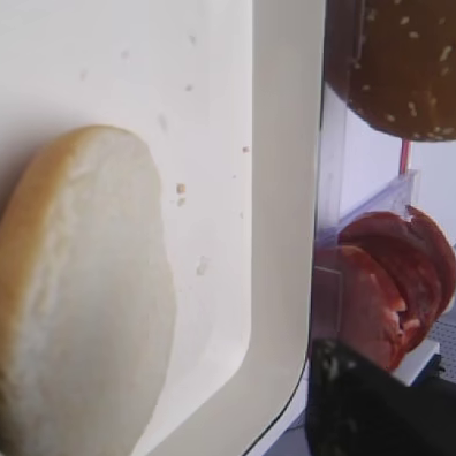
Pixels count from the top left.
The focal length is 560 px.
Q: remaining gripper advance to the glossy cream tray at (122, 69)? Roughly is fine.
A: 3in
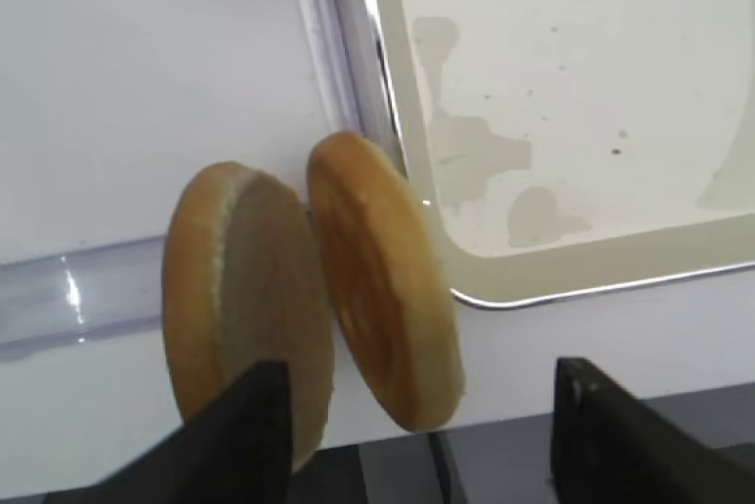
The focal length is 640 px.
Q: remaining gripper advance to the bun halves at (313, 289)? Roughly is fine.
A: 4in
